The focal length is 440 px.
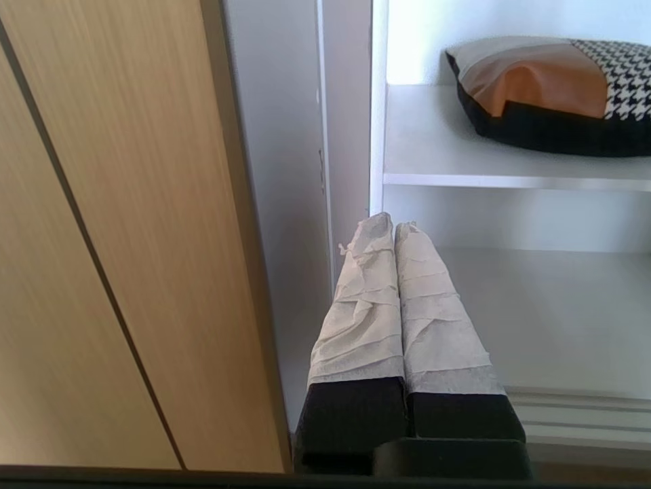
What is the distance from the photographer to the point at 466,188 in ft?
3.754

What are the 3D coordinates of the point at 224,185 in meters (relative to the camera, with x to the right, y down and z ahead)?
(-0.098, -0.058, 0.433)

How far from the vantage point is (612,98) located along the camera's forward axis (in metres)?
0.583

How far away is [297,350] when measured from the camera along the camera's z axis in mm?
699

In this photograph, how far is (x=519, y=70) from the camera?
603 mm

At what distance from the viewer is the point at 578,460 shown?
2.534 feet

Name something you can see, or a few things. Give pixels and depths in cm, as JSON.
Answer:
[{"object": "bag", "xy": [611, 96], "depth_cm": 58.3}]

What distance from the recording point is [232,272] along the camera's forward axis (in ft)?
1.614

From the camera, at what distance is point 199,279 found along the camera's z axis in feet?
1.643

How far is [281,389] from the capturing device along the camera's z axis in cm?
64.3
